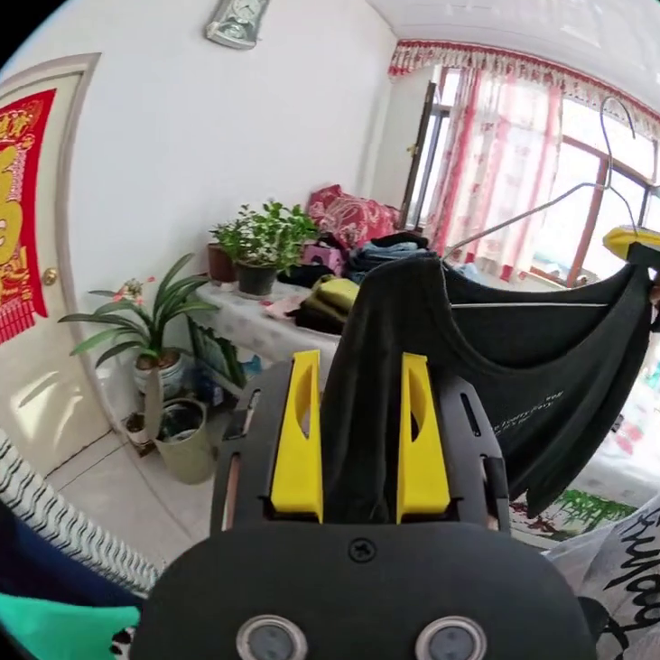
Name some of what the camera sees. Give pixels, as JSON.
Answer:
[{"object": "dark long-sleeve garment", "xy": [509, 363]}]

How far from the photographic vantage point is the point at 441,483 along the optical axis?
5.8 centimetres

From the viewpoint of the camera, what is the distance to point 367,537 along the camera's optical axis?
0.044m

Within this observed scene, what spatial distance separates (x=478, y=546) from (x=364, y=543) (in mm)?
27

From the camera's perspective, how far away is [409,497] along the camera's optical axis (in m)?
0.056

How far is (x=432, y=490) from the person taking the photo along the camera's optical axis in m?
0.057

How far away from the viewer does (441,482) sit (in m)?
0.059

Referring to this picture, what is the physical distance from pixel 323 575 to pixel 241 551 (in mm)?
20

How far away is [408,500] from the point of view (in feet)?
0.182

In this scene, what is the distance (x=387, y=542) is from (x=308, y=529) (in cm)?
1.8

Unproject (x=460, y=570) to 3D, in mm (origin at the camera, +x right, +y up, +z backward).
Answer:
(26, -51, -33)

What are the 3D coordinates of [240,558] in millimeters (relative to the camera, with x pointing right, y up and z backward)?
(-23, -50, -41)

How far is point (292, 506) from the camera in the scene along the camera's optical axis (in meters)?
0.058

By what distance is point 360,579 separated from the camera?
0.036 m
